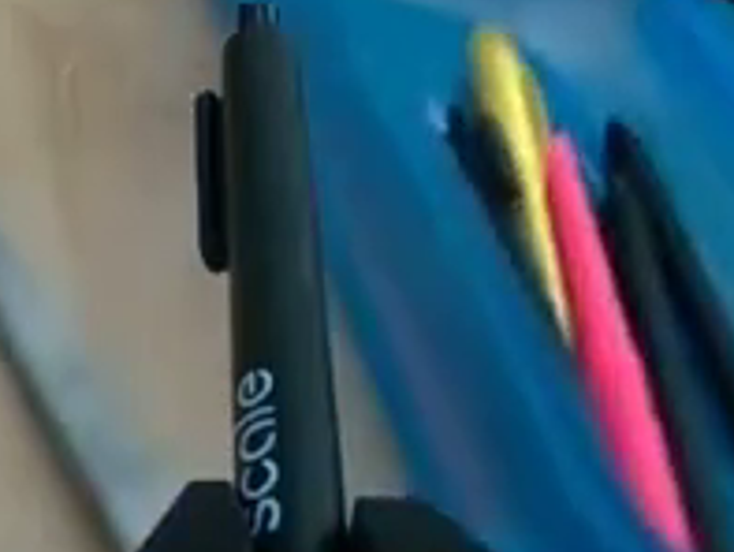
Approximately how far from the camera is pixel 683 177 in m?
0.327

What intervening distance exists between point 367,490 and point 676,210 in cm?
14.7

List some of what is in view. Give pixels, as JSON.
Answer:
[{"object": "black pen", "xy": [251, 285]}]

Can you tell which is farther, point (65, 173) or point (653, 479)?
point (653, 479)

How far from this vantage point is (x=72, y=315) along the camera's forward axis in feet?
0.595

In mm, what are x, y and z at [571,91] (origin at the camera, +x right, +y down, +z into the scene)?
(54, -50, 346)

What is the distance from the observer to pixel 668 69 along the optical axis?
33.8 centimetres

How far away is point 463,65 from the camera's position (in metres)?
0.317

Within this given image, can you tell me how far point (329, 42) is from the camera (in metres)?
0.232

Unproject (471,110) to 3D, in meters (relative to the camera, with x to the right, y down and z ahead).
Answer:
(0.023, -0.039, 0.295)

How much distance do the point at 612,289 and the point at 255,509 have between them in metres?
0.183

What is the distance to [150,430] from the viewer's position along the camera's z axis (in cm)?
17.5

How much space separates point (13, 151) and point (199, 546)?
12.7 centimetres

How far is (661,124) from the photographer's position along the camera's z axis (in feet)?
1.101

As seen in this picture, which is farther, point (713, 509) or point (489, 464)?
point (713, 509)

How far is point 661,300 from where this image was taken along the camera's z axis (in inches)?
10.98

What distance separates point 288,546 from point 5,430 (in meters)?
0.079

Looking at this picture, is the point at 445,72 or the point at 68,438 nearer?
the point at 68,438
